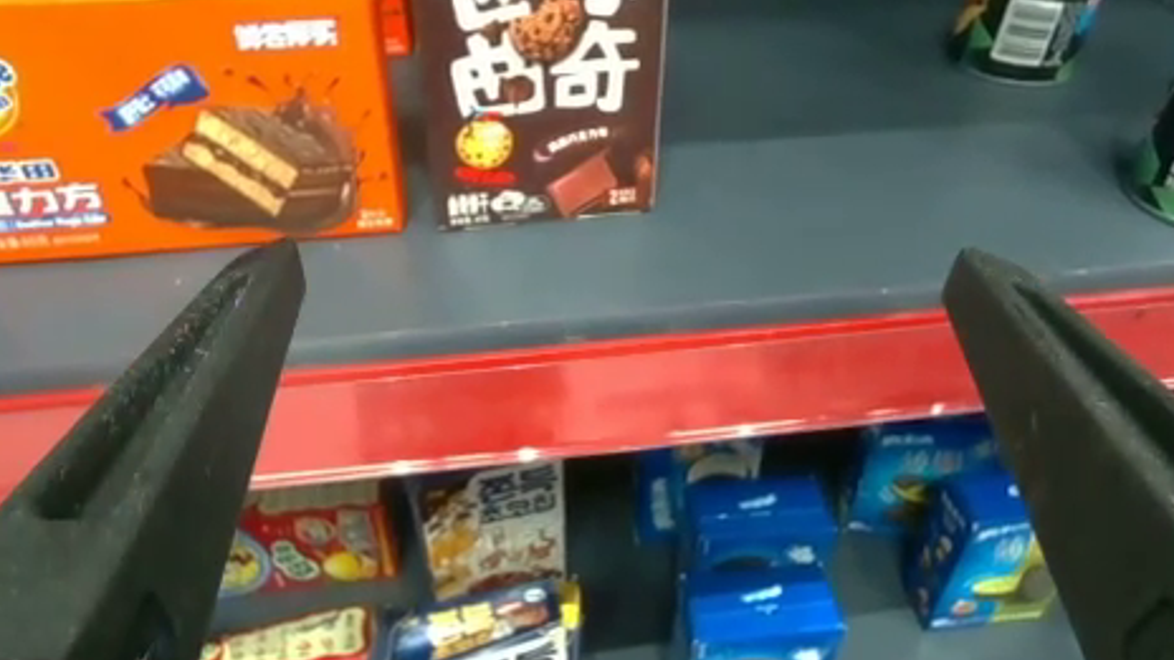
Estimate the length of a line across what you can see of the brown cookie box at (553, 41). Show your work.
Real span ≈ 8.8 cm
Opposite edges: (418, 41), (661, 41)
Span in the image = 661 - 418 = 243 px
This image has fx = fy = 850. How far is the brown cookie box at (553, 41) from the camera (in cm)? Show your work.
Depth = focal length * real span / span in the image = 850 * 8.8 / 243 = 30.8 cm
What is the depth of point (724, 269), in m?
0.324
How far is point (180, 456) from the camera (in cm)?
8.8
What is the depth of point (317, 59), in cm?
28.9
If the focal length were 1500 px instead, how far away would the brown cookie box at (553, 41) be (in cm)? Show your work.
Depth = focal length * real span / span in the image = 1500 * 8.8 / 243 = 54.3 cm
